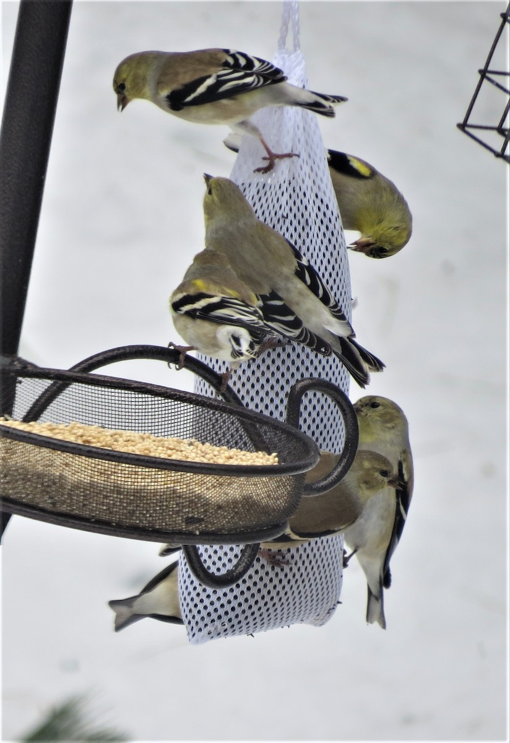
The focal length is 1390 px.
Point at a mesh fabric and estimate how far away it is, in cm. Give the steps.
Location: (276, 374)
Opposite edges: (263, 628), (290, 4)
Size in pixels = sqrt((290 - 263)^2 + (628 - 4)^2) = 625 px
Actual size ≈ 32.6 cm
Depth = focal length * actual size / size in pixels = 1390 * 32.6 / 625 = 72.5 cm
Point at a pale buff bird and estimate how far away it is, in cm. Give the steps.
Location: (385, 504)
Opposite edges: (374, 620), (385, 397)
Size in pixels = sqrt((385 - 374)^2 + (620 - 397)^2) = 223 px
Actual size ≈ 12.9 cm
Depth = focal length * actual size / size in pixels = 1390 * 12.9 / 223 = 80.4 cm
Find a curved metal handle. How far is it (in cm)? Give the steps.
Location: (130, 356)
Opposite edges: (37, 397), (218, 374)
Size in pixels = sqrt((218 - 37)^2 + (397 - 374)^2) = 182 px
Actual size ≈ 8.8 cm
Depth = focal length * actual size / size in pixels = 1390 * 8.8 / 182 = 67.2 cm
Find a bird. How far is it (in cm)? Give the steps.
Location: (216, 88)
Opposite edges: (116, 73), (334, 111)
Size in pixels = sqrt((334 - 116)^2 + (111 - 73)^2) = 221 px
Actual size ≈ 10.8 cm
Depth = focal length * actual size / size in pixels = 1390 * 10.8 / 221 = 67.9 cm
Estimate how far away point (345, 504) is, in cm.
73.0
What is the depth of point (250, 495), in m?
0.587
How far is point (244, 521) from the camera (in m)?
0.581
